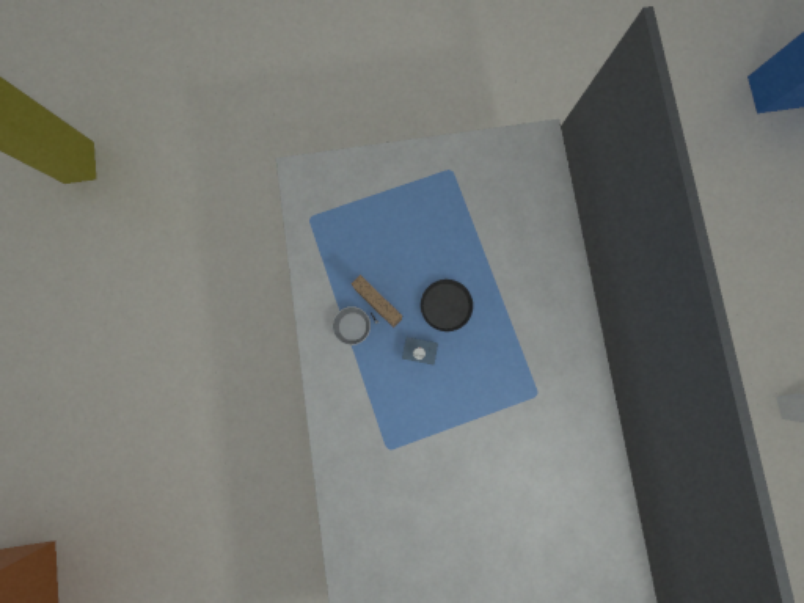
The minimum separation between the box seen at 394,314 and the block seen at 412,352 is 0.039 m.
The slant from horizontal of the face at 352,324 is 1 deg.
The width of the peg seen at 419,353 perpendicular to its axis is 0.028 m.
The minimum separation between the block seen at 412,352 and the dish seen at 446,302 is 0.032 m.
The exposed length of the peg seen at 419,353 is 0.033 m.
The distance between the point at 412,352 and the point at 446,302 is 0.163 m.
